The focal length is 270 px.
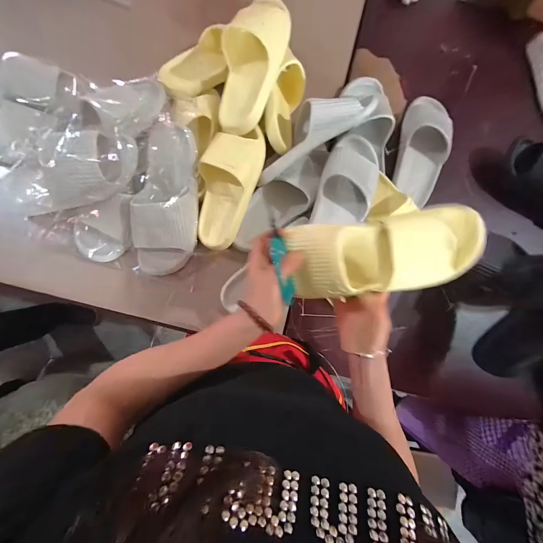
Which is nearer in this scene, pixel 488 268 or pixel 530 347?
pixel 530 347

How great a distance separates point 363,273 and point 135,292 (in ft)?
1.381

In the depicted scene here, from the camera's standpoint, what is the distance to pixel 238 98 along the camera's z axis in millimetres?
508

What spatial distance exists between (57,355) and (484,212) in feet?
5.194

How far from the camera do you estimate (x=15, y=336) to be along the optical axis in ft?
3.192

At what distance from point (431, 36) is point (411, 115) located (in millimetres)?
301

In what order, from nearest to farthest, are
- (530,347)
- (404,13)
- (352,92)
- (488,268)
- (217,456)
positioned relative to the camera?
1. (217,456)
2. (530,347)
3. (488,268)
4. (352,92)
5. (404,13)

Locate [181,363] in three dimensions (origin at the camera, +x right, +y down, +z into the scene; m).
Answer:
(-0.100, 0.102, 0.306)

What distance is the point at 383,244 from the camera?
0.363 m

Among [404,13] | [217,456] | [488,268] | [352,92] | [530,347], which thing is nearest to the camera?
[217,456]

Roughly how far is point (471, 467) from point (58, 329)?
1465 millimetres

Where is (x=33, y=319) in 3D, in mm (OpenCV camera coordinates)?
(-885, 178, 1016)

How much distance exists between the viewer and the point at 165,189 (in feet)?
1.635

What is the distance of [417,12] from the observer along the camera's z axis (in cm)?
69.9

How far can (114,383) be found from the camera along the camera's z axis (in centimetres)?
28.4

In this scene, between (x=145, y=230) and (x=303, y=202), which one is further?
(x=303, y=202)

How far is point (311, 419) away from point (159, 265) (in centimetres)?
40.2

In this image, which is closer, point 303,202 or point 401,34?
point 303,202

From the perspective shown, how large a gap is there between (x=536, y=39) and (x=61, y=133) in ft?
3.477

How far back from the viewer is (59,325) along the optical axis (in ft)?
3.862

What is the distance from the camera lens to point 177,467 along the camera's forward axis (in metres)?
0.159

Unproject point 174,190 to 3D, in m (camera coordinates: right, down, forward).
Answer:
(-0.179, -0.150, 0.507)

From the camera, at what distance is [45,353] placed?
3.704 feet
